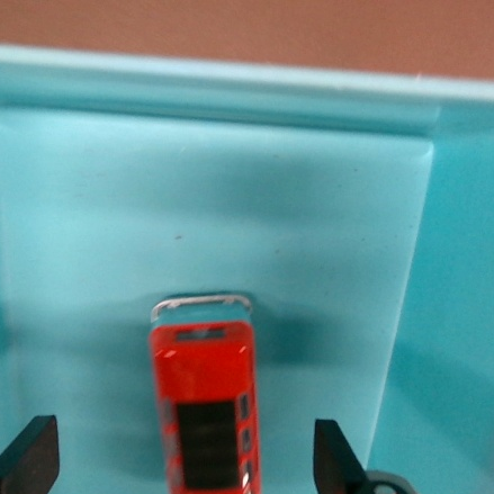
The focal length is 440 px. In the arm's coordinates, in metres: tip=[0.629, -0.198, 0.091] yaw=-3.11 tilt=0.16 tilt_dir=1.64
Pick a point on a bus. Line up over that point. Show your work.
Bus: pixel (206, 428)
Where the gripper would land: (193, 389)
Offset right in the image ≈ 0.005 m
Offset up in the image ≈ -0.019 m
Image right, in the arm's axes = (cos(yaw), sin(yaw)) = (cos(-3.11), sin(-3.11)) = (-1.000, -0.032)
Image up, in the arm's axes = (-sin(yaw), cos(yaw)) = (0.032, -1.000)
Move = offset right · image right + offset up · image up = 0.005 · (-1.000, -0.032) + (-0.019) · (0.032, -1.000) = (-0.006, 0.019) m
Target = tip + move = (0.629, -0.198) + (-0.006, 0.019) = (0.623, -0.179) m
Distance to move = √((-0.006)² + 0.019²) = 0.01992 m
Lined up to begin with (within 0.02 m)? 0.01992 < 0.02, so yes
